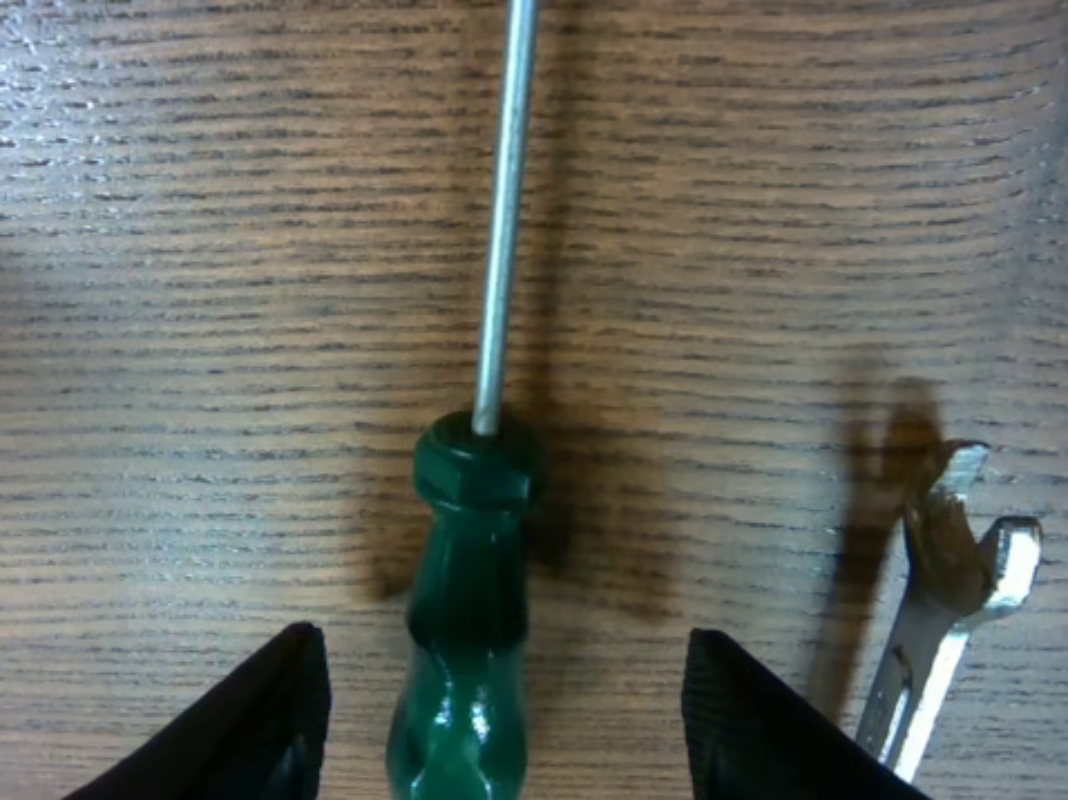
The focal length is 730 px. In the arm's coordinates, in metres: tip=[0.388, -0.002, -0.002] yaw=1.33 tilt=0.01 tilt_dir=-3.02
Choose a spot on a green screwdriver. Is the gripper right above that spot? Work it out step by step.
Green screwdriver: pixel (468, 633)
Going straight down, the gripper lands at: (505, 661)
Error right in the picture ≈ -0.004 m
Error up in the picture ≈ 0.008 m
Picture right, in the arm's axes = (cos(yaw), sin(yaw)) = (cos(1.33), sin(1.33)) = (0.238, 0.971)
Picture up, in the arm's axes = (-sin(yaw), cos(yaw)) = (-0.971, 0.238)
Move = error right × picture right + error up × picture up = -0.004 × (0.238, 0.971) + 0.008 × (-0.971, 0.238) = (-0.009, -0.002) m
Target = tip + move = (0.388, -0.002) + (-0.009, -0.002) = (0.379, -0.004) m
Distance to move = √((-0.009)² + (-0.002)²) = 0.009 m
Lined up (within 0.02 m)? 0.009 < 0.02, so yes
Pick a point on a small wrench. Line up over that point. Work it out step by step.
Small wrench: pixel (943, 597)
Going straight down, the gripper lands at: (505, 661)
Error right in the picture ≈ 0.052 m
Error up in the picture ≈ 0.014 m
Picture right, in the arm's axes = (cos(yaw), sin(yaw)) = (cos(1.33), sin(1.33)) = (0.238, 0.971)
Picture up, in the arm's axes = (-sin(yaw), cos(yaw)) = (-0.971, 0.238)
Move = error right × picture right + error up × picture up = 0.052 × (0.238, 0.971) + 0.014 × (-0.971, 0.238) = (-0.001, 0.054) m
Target = tip + move = (0.388, -0.002) + (-0.001, 0.054) = (0.387, 0.052) m
Distance to move = √((-0.001)² + 0.054²) = 0.054 m
Lined up to begin with (within 0.02 m)? 0.054 ≥ 0.02, so no
